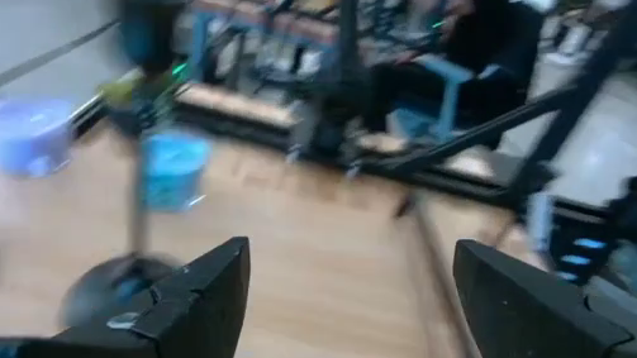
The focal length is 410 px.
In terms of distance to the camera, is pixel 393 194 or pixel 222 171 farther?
pixel 393 194

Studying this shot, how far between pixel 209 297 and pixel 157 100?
1.891 feet

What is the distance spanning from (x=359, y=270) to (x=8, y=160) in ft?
0.852

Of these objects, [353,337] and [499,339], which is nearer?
[499,339]

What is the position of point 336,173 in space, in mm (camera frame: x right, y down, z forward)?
(30, -8, 707)

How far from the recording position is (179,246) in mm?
273

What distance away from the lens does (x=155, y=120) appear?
1.972 feet

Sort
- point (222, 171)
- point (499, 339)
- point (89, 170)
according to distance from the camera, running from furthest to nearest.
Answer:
point (222, 171) > point (89, 170) > point (499, 339)

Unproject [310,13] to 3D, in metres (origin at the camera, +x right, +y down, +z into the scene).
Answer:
(-0.032, -0.675, 1.692)

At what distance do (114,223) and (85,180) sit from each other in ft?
0.174

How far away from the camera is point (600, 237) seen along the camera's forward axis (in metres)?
0.774

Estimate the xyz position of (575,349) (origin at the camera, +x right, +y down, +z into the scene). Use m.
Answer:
(0.040, 0.027, 0.063)

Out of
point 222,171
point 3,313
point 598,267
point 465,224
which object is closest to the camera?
point 3,313

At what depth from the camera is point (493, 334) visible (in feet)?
0.285

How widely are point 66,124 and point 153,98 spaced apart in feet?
1.023

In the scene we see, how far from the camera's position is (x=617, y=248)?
0.784 m

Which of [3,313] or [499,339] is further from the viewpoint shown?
[3,313]

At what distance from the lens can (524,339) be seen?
76 millimetres

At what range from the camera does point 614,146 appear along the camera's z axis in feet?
13.866

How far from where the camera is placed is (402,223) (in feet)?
1.199

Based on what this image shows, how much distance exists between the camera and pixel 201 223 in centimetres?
29.7

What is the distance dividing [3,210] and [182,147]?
4.73 inches

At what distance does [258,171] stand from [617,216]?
0.698 metres
